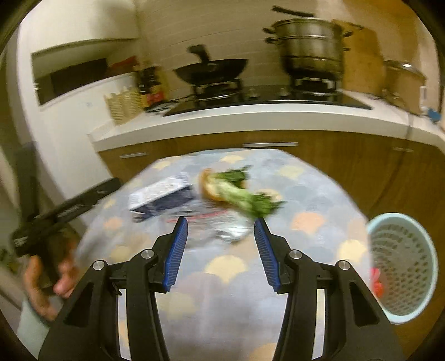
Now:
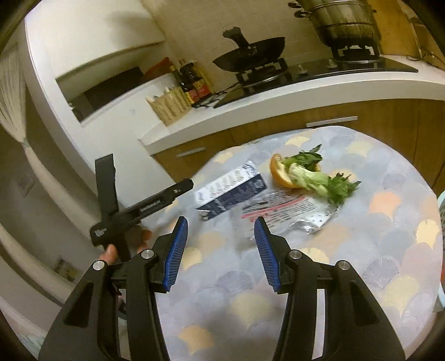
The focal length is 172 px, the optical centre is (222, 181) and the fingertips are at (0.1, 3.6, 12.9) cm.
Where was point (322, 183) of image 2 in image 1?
[245, 199]
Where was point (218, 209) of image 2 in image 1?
[149, 212]
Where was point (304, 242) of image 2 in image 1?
[224, 250]
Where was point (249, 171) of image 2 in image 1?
[181, 181]
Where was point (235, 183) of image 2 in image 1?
[167, 191]
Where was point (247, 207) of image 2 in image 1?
[174, 214]
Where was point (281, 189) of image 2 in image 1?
[208, 201]
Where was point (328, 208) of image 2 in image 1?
[248, 222]
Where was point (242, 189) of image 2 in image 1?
[172, 197]
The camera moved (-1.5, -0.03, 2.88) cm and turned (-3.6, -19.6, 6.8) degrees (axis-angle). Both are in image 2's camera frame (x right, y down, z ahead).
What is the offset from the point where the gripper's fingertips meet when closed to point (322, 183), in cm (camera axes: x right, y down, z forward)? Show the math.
In image 1: (245, 199)
Lens distortion: too large to triangulate
Depth by eye ≈ 21.5 cm
Right of the camera ≈ 14.3 cm
Down from the camera ≈ 0.4 cm
Offset = (right, down, depth) - fingertips = (14.3, 0.4, 21.5) - (0.1, 3.6, 12.9) = (14.2, -3.2, 8.6) cm
If I closed now, would that point be between the fingertips? no
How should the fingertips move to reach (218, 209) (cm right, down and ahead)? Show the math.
In image 1: (149, 212)
Lens distortion: small
With the camera's turn undone = (149, 212) rotated by (3.6, 19.6, -6.8) degrees = (215, 203)
Shift in y = 203 - 209 = -6 px, too small to triangulate
Depth by eye ≈ 31.7 cm
Right of the camera = (x - centre x) · depth / focal length = (218 - 222) · 31.7 / 172 = -0.7 cm
Down from the camera = (y - centre y) · depth / focal length = (209 - 181) · 31.7 / 172 = 5.2 cm
Offset = (right, down, depth) - fingertips = (-0.7, 5.2, 31.7) - (0.1, 3.6, 12.9) = (-0.8, 1.6, 18.8) cm
If I closed now, would that point be between the fingertips? no
